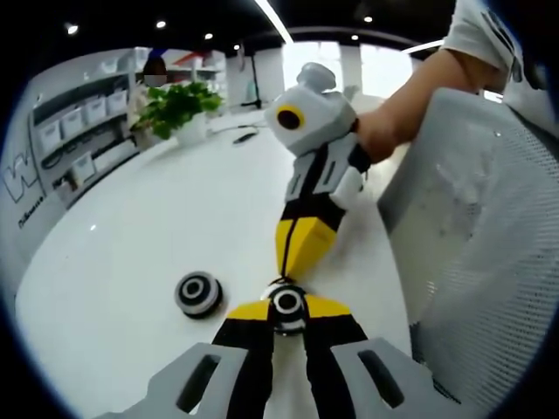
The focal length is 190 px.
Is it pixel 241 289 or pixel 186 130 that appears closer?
pixel 241 289

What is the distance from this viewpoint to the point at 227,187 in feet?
1.017

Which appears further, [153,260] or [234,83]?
[234,83]

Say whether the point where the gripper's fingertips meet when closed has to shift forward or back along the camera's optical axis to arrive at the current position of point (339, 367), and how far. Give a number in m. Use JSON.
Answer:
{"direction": "back", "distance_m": 0.070}

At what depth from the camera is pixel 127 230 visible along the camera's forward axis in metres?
0.238

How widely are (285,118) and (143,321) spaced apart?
238 millimetres

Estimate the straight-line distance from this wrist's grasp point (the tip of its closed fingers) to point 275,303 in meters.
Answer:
0.012

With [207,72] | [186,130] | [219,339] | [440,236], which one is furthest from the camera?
[207,72]

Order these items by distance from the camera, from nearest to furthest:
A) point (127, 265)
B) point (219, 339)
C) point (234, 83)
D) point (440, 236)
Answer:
point (219, 339), point (440, 236), point (127, 265), point (234, 83)

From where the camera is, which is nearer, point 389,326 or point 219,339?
point 219,339

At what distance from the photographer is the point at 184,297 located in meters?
0.125

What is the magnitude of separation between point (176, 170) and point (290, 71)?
453.6cm

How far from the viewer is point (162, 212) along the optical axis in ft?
0.884

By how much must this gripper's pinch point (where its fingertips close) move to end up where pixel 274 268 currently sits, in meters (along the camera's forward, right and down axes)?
(0.053, -0.012, -0.007)

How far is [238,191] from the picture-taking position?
0.962 feet

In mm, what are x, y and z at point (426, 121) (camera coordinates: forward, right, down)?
(158, 176, -113)

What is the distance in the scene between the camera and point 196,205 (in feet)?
0.894

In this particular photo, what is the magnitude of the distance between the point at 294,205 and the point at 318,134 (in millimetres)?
69

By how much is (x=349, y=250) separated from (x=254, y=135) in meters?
0.564

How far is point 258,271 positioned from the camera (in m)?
0.168

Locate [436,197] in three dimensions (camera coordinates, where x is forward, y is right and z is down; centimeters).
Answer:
(15.8, 17.2, -1.8)

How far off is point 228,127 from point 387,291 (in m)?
0.983

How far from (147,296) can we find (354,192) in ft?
0.738

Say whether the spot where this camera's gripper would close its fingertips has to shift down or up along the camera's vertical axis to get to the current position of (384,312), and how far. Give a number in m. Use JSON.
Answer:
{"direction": "down", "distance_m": 0.021}

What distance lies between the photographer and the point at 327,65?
11.208 feet

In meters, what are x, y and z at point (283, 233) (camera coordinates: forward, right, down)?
(0.152, -0.001, 0.016)

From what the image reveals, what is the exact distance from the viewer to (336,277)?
0.505 ft
